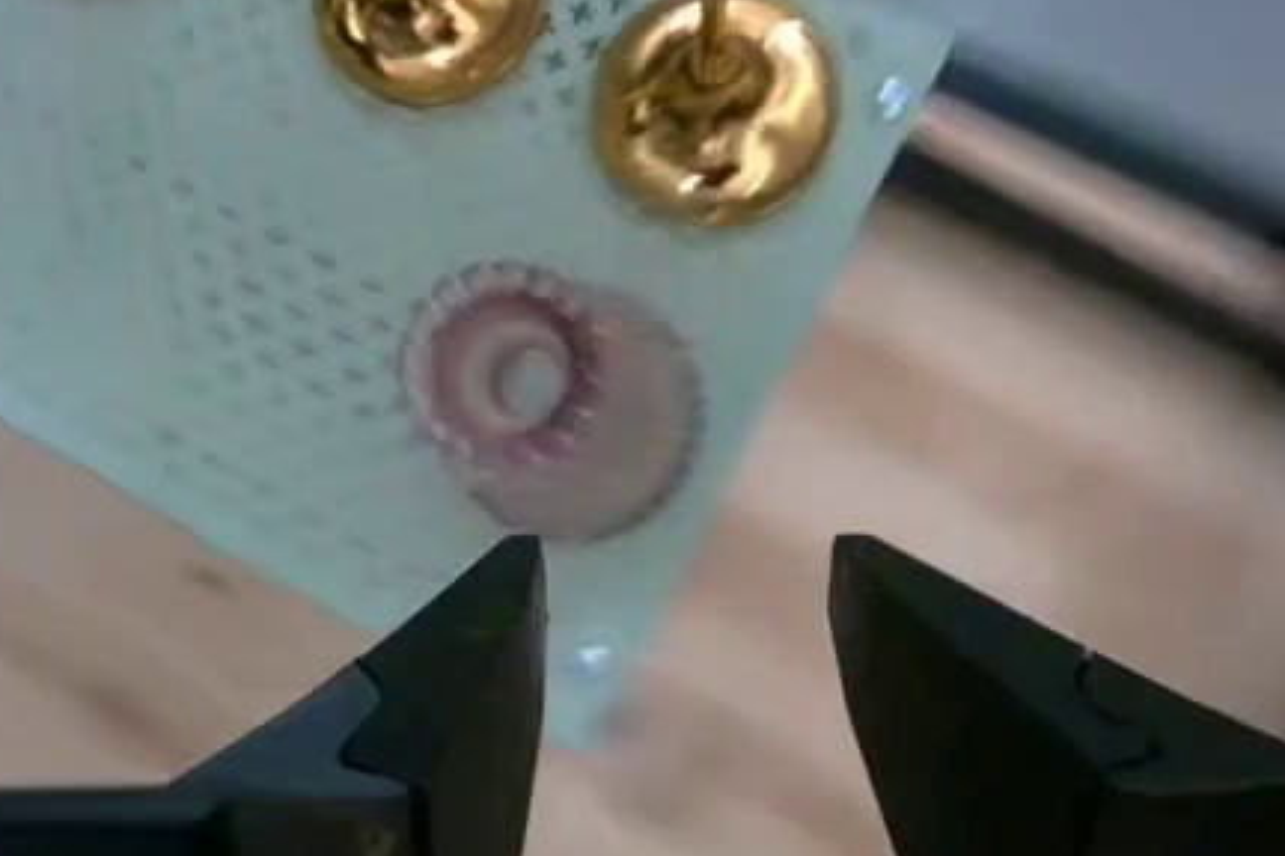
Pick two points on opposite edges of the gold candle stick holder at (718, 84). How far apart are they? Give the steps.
Real span ≈ 6.1 cm
Edges: (634, 20), (830, 133)
Span in pixels = sqrt((830 - 634)^2 + (133 - 20)^2) = 226 px
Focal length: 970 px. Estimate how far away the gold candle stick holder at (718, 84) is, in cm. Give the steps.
Depth = focal length * real span / span in pixels = 970 * 6.1 / 226 = 26.2 cm
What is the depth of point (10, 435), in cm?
42.0
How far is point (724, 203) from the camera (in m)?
0.25
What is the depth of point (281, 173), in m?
0.27
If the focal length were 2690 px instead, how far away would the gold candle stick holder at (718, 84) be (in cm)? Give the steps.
Depth = focal length * real span / span in pixels = 2690 * 6.1 / 226 = 72.6 cm
